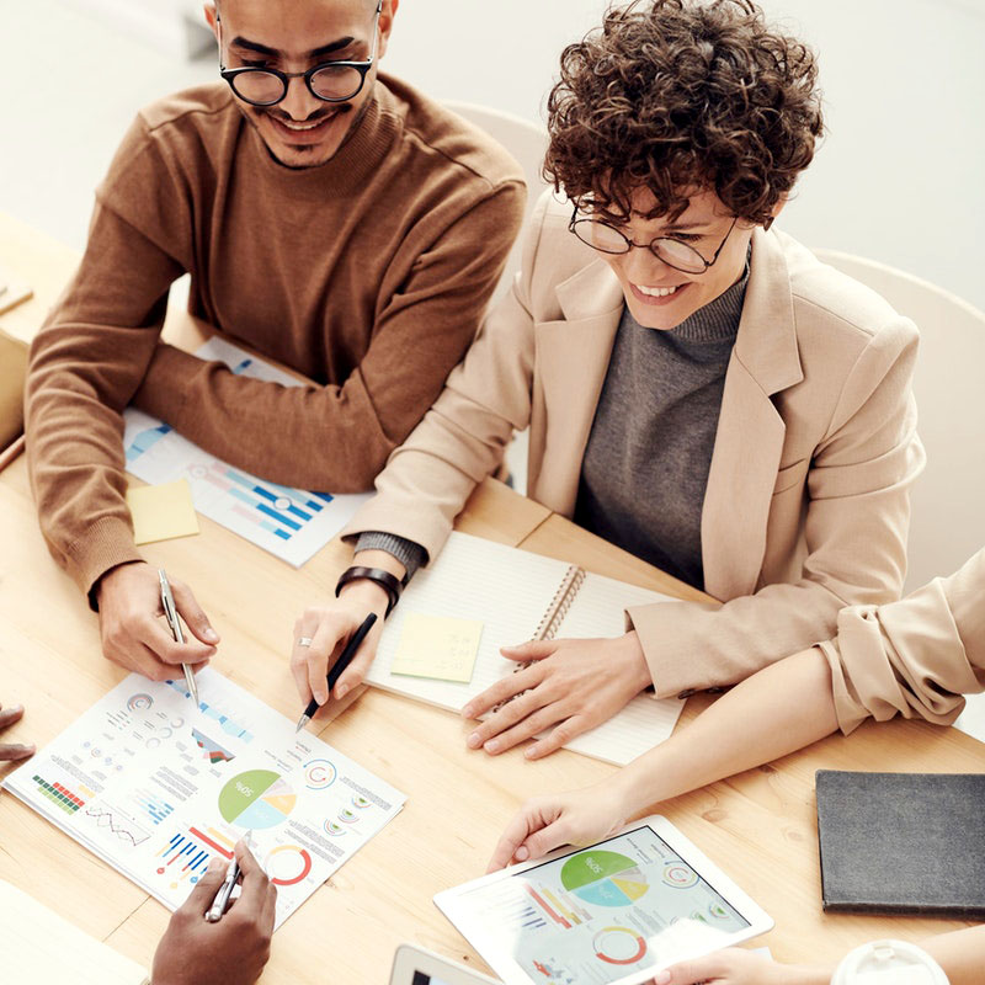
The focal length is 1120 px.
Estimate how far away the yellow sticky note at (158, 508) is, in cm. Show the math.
Opposite edges: (131, 519), (194, 507)
Real size ≈ 9.0 cm
Size in the image = √((194 - 131)² + (519 - 507)²) = 64 px
Distance = focal length · real size / size in the image = 1120 · 9.0 / 64 = 157.5 cm
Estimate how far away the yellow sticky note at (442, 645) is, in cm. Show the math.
Opposite edges: (397, 642), (477, 654)
Real size ≈ 10.2 cm
Size in the image = √((477 - 397)² + (654 - 642)²) = 81 px
Distance = focal length · real size / size in the image = 1120 · 10.2 / 81 = 141.0 cm
